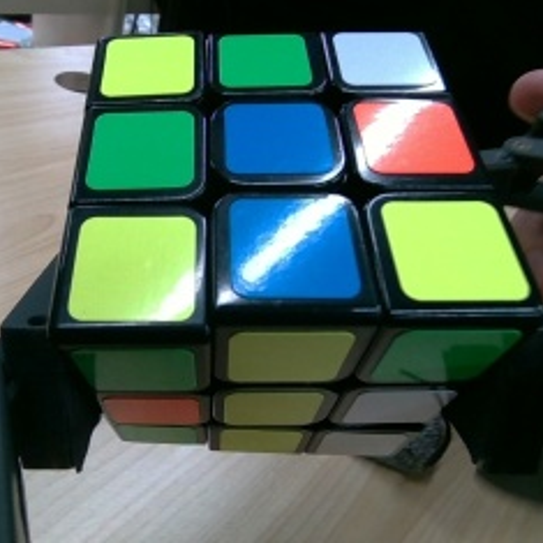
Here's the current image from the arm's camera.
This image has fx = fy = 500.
Question: How wide does the hand have to open to take the colour-tiled puzzle cube at [294, 287] in mm? Spell it out.
Answer: sixty-two millimetres

Question: camera to the colour-tiled puzzle cube at [294, 287] distance pls
I need it in mm. Spell it out.
Answer: sixty-four millimetres

